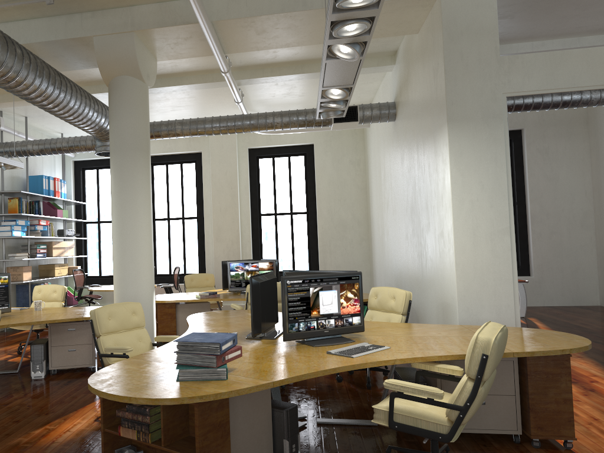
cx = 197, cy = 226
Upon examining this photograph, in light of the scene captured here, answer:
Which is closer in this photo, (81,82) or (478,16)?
(478,16)

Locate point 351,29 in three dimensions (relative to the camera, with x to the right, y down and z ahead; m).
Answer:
(0.96, -1.24, 3.28)

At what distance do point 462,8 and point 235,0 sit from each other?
2426 millimetres

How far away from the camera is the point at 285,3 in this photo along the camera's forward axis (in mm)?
5865

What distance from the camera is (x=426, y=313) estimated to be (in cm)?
681

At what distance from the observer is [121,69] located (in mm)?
6443

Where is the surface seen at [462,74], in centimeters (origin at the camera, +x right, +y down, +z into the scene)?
(277, -159, 548)

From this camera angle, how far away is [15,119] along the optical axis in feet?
37.0

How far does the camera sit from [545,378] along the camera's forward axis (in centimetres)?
377

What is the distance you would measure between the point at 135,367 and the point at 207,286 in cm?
694

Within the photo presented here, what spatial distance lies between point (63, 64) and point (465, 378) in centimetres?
626

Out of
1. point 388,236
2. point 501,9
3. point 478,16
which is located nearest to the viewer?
point 478,16

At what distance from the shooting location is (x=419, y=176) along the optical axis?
688 cm

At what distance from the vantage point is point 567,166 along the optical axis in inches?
451

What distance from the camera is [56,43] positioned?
21.4ft

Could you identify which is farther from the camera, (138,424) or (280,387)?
(280,387)

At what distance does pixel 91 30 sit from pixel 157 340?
3780 millimetres

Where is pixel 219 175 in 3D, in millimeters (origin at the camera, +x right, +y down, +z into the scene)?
(526, -1242, 12734)

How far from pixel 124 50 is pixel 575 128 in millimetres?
10518

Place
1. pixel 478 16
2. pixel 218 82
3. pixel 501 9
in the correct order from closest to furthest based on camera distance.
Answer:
1. pixel 478 16
2. pixel 501 9
3. pixel 218 82

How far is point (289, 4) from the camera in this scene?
5.86 metres

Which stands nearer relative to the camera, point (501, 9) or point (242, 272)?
point (501, 9)

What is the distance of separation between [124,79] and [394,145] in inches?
182
